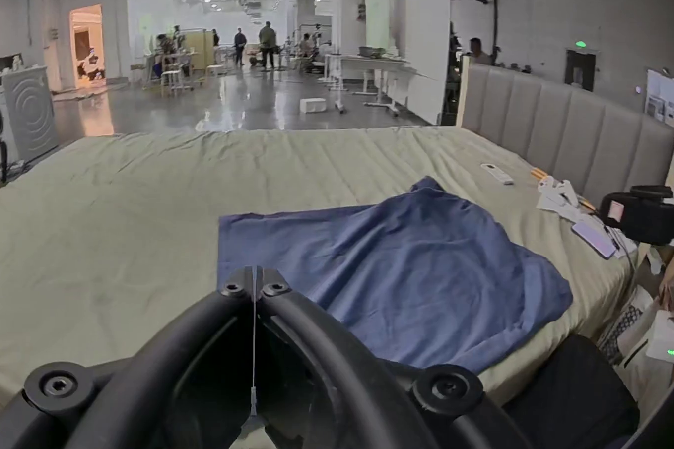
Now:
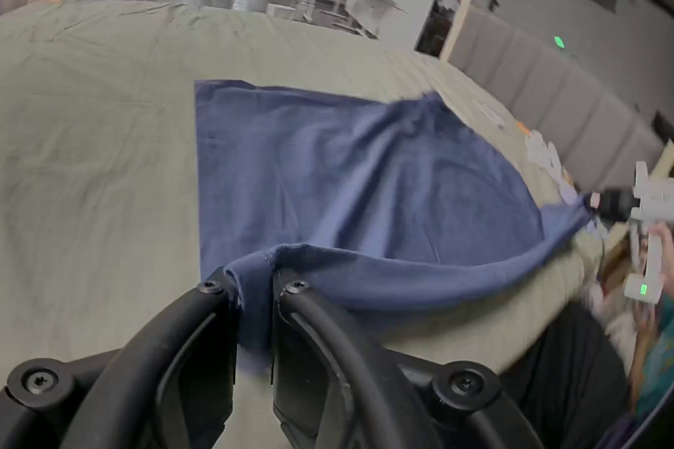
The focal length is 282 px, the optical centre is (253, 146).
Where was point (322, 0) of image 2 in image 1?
[352, 80]
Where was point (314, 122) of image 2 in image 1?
[306, 239]
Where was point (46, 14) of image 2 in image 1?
[102, 151]
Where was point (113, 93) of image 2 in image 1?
[162, 231]
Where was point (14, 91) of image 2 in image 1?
[90, 229]
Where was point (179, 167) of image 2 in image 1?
[205, 284]
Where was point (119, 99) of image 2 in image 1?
[166, 236]
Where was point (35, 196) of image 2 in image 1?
[117, 302]
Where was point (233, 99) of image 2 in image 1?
[245, 229]
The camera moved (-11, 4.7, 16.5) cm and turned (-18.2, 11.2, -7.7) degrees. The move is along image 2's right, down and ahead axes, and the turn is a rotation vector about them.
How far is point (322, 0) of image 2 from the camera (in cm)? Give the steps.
Match in image 1: (352, 80)
Lens distortion: too large to triangulate
Estimated depth ≈ 520.2 cm
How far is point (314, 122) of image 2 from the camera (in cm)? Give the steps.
Match in image 1: (306, 239)
Lens distortion: small
Without the rotation = (306, 239) rotated by (18.2, -11.2, 7.7) degrees = (242, 148)
Shift in x = 242 − 314 = -72 px
Pixels from centre = 242 − 253 = -11 px
Depth = (focal length × move right − pixels from centre × move ahead) ÷ shift = (282 × (-11) − (-11) × 16.5) ÷ (-72) = (-3102 − (-181.5)) ÷ (-72) = -2920.5 ÷ (-72) = 40.6 cm
